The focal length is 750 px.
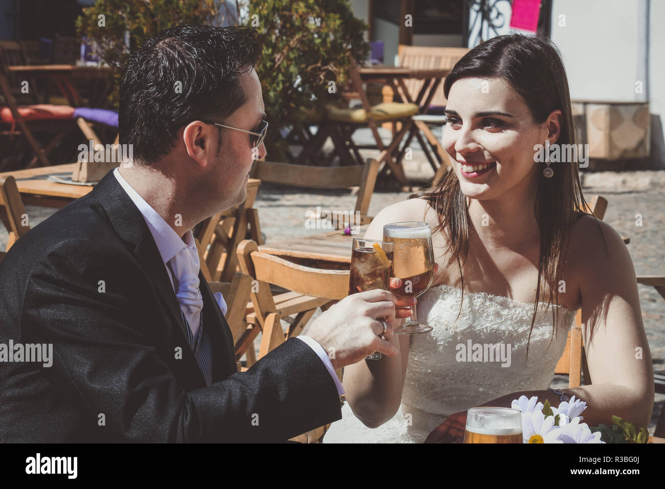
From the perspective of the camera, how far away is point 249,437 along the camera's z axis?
4.17 ft

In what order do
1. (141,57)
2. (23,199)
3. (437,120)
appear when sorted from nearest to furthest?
(141,57) < (23,199) < (437,120)

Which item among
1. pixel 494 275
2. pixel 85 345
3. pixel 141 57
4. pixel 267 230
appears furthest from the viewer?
pixel 267 230

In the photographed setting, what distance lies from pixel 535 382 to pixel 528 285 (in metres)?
0.29

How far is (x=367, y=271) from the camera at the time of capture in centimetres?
156

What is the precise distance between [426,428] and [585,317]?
56 cm

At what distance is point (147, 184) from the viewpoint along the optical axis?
1.49 metres

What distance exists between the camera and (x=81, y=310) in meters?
1.23

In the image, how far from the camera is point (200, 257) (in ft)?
11.8

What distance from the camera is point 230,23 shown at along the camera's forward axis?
6.81 metres

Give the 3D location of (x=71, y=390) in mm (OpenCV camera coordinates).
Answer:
(-439, 245, 1257)

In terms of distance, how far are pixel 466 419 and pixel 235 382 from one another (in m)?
0.40

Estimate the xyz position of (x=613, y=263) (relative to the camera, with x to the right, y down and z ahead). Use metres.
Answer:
(0.76, 0.05, 2.03)

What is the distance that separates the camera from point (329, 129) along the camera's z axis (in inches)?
363

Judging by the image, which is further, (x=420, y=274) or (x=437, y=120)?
(x=437, y=120)

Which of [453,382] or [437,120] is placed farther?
[437,120]

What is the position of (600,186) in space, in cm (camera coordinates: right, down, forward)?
(339, -73, 948)

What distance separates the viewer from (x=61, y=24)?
51.0 ft

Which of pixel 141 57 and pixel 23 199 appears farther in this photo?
pixel 23 199

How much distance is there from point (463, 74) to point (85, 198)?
1077 mm

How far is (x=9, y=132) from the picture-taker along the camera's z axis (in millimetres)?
9156

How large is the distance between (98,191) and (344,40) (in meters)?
6.44

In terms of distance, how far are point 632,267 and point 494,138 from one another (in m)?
0.52
